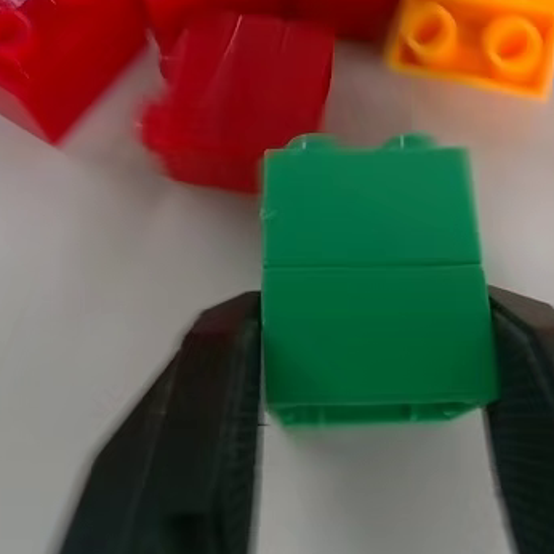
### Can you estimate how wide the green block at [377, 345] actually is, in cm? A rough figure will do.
approximately 2 cm

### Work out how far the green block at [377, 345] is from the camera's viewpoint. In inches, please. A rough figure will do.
approximately 3 in

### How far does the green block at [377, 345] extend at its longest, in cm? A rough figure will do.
approximately 3 cm

